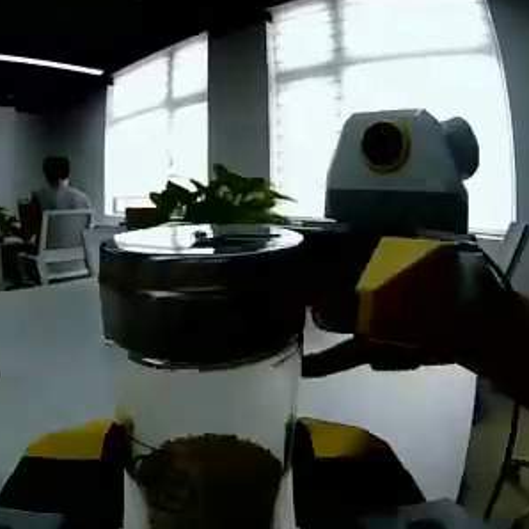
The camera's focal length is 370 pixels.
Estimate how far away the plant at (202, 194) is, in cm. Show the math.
Real size ≈ 36.1 cm
Edges: (151, 194), (281, 194)
Size in the image = 281 − 151 = 130 px
Distance = focal length × real size ÷ size in the image = 370 × 36.1 ÷ 130 = 102.7 cm
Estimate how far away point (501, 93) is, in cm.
157.9
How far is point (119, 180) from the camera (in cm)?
410.9
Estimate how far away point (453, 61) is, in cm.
174.7
